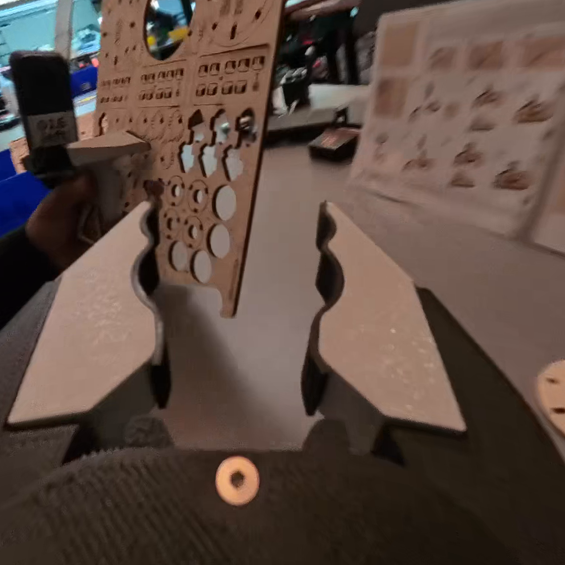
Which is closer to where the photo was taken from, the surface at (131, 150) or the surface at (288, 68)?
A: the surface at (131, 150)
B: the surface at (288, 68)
A
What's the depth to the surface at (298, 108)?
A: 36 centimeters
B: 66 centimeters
B
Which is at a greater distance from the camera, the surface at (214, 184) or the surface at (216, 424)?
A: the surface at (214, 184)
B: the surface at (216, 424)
B
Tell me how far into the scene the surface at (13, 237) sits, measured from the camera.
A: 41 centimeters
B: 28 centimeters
B
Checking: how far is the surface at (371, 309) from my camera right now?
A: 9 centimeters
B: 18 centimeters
A
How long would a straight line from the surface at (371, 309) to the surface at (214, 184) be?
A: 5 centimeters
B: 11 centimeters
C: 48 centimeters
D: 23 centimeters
B
